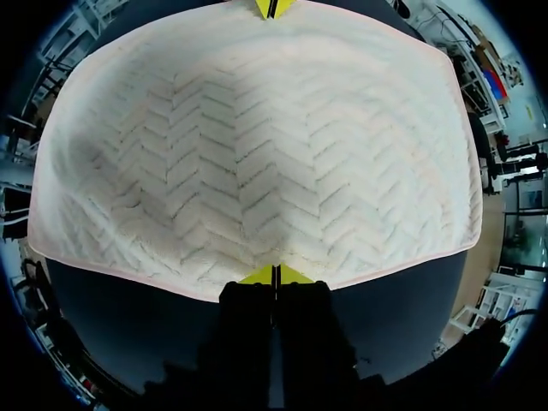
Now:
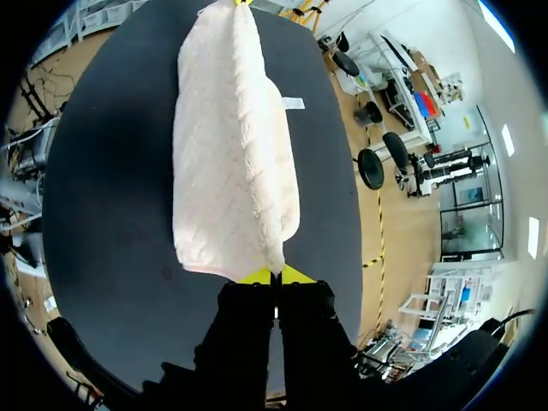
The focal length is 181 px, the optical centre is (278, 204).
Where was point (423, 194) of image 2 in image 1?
[494, 191]
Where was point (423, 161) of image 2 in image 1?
[495, 153]
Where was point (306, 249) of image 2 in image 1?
[402, 281]
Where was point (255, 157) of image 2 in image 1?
moved
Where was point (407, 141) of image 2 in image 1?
[483, 126]
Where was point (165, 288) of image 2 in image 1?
[145, 322]
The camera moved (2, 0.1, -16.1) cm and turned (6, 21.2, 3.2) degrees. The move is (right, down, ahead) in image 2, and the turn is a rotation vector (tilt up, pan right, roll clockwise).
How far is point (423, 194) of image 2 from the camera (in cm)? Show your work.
Match in image 1: (494, 191)
Lens distortion: too large to triangulate
Estimated depth ≈ 197.2 cm
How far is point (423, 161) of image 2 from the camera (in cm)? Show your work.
Match in image 1: (495, 153)
Lens distortion: too large to triangulate
Estimated depth ≈ 187.9 cm
